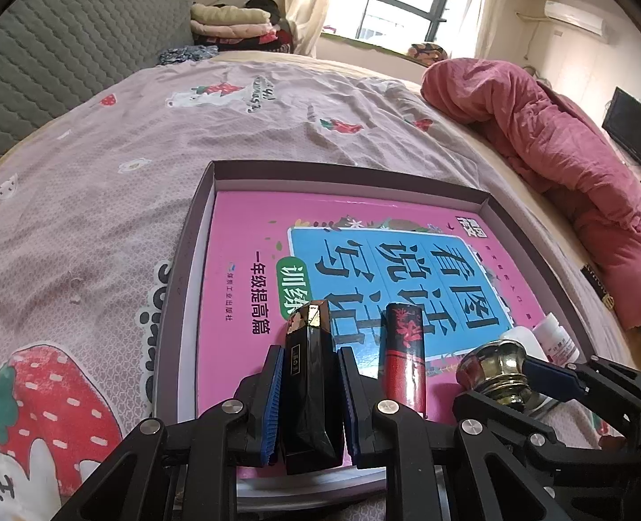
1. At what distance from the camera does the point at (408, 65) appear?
2269 millimetres
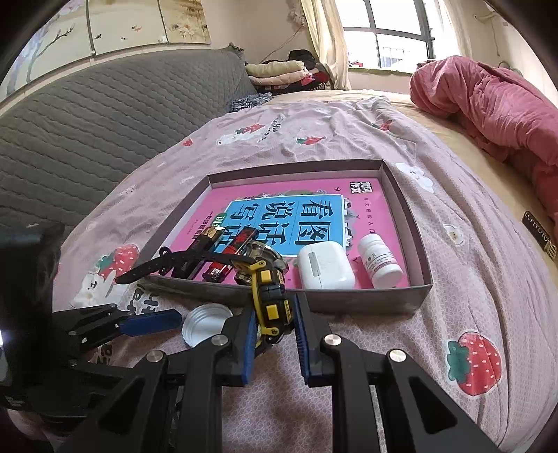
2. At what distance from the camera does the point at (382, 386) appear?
60 millimetres
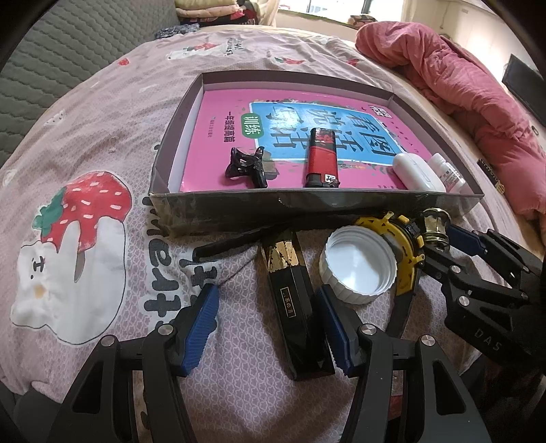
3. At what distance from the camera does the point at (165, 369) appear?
53 millimetres
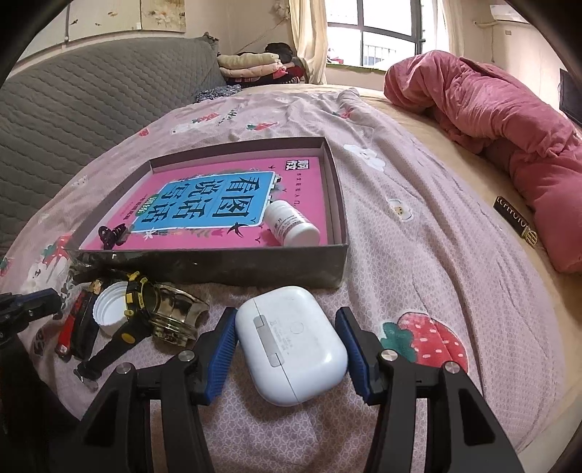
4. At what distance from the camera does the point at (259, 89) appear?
1194 millimetres
